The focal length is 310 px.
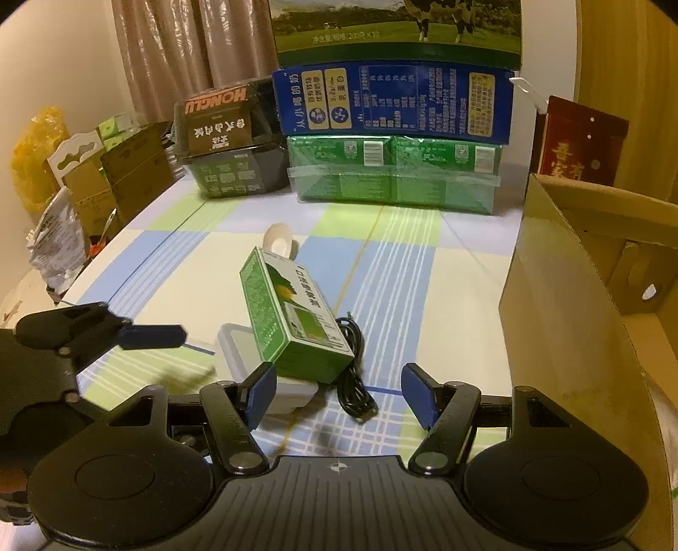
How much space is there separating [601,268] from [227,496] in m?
0.28

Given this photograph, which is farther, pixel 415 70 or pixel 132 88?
pixel 132 88

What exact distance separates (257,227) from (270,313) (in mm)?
221

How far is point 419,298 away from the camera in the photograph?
0.914 feet

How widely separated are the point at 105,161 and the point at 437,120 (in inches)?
41.71

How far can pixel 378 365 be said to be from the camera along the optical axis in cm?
23.5

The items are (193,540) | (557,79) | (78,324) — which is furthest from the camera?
(557,79)

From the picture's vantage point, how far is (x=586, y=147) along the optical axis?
233 millimetres

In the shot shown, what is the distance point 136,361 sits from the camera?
0.850ft

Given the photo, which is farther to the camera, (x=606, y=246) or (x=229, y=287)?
(x=229, y=287)

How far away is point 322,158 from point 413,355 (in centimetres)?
26.3

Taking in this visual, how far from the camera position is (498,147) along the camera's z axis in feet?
0.98

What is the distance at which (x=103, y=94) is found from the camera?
116.7cm

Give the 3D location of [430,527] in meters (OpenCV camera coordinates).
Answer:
(0.015, 0.038, 0.039)

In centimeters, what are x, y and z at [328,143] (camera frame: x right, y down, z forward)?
(-1.1, -18.1, 35.5)

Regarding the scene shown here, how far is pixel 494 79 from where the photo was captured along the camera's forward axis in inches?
9.65

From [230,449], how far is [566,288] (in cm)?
15.5

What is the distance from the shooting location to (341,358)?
0.21 meters

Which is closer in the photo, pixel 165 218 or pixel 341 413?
pixel 341 413

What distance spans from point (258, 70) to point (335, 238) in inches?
49.84

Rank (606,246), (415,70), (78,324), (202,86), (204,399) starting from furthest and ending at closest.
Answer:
1. (202,86)
2. (415,70)
3. (606,246)
4. (78,324)
5. (204,399)

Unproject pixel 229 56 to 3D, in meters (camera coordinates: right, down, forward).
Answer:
(-0.487, -1.076, 1.083)

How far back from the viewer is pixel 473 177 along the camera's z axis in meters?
0.33
